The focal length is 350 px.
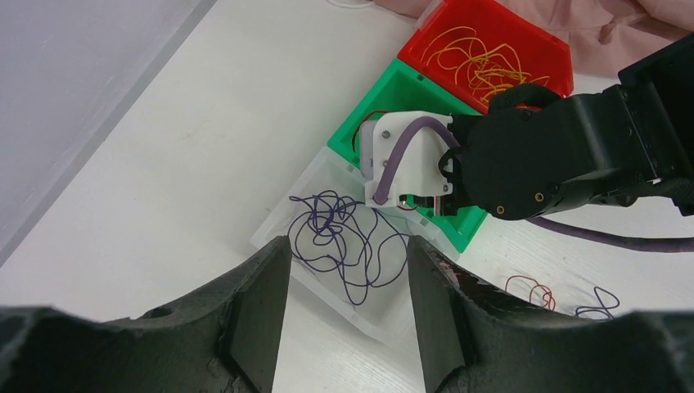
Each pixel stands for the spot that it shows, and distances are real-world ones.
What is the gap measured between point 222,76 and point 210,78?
15mm

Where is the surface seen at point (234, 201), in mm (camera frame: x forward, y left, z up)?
(425, 142, -4)

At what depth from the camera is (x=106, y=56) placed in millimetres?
412

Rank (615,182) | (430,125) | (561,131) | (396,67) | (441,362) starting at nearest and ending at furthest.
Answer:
(441,362)
(561,131)
(615,182)
(430,125)
(396,67)

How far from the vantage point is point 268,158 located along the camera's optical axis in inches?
17.11

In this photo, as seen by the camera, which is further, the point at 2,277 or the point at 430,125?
the point at 2,277

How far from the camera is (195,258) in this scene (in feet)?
1.355

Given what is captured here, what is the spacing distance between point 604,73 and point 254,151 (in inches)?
17.66

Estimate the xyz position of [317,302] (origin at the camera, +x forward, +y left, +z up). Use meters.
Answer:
(0.402, 0.040, -0.119)

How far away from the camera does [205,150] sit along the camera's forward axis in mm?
437

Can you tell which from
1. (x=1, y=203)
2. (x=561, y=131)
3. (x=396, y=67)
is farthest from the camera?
(x=1, y=203)

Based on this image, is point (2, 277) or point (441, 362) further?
point (2, 277)

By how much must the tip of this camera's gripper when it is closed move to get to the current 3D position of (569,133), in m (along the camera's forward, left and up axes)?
(0.002, -0.095, 0.046)

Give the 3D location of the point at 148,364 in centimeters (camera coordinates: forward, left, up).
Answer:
(4.9, 2.8, -2.3)

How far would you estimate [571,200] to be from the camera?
17.5cm

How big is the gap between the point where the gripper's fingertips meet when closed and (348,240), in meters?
0.262

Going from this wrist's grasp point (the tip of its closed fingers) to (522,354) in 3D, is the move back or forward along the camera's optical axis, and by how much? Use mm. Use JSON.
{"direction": "back", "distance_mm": 100}

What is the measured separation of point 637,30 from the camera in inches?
16.71

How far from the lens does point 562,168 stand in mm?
155

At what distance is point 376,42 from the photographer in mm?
463

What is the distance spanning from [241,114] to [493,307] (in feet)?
1.405

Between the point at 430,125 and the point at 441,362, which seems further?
the point at 430,125

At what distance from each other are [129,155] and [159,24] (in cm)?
17.1

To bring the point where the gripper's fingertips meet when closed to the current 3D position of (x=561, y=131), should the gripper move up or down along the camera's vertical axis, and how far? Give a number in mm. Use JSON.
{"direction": "up", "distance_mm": 48}

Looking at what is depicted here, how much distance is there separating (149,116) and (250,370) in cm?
45.1

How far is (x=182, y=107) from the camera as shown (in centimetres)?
44.8

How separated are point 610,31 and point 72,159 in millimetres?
681
